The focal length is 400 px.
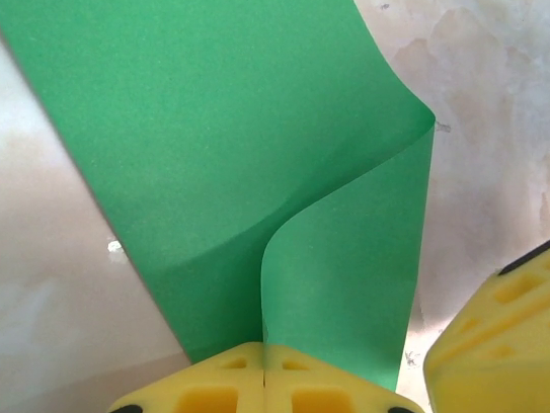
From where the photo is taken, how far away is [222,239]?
0.311 ft

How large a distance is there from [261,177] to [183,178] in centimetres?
2.1

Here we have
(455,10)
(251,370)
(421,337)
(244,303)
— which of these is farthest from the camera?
(455,10)

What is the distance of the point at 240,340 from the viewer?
0.311ft

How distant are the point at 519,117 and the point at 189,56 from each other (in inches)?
5.68

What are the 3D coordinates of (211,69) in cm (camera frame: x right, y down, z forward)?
(-1.6, -3.4, 9.9)

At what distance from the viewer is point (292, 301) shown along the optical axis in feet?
0.334

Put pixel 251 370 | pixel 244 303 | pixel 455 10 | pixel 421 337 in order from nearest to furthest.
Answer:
1. pixel 251 370
2. pixel 244 303
3. pixel 421 337
4. pixel 455 10

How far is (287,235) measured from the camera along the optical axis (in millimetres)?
104

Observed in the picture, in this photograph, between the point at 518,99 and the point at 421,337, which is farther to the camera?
the point at 518,99

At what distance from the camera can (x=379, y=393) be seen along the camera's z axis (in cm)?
6.8

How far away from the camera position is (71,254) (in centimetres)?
7.9

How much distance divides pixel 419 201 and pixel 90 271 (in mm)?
101

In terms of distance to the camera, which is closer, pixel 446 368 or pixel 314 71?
pixel 446 368

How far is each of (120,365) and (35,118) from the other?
53mm

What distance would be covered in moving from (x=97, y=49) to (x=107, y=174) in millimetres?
27

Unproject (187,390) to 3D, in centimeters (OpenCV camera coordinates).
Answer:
(-1.5, 3.3, 6.9)

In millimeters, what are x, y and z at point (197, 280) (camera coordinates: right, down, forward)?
(-18, 17, 91)

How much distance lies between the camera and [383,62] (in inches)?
5.15

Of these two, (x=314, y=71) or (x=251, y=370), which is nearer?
(x=251, y=370)

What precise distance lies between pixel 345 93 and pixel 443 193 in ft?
0.166

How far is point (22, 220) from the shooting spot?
7.5 centimetres

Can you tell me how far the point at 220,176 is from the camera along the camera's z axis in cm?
9.7
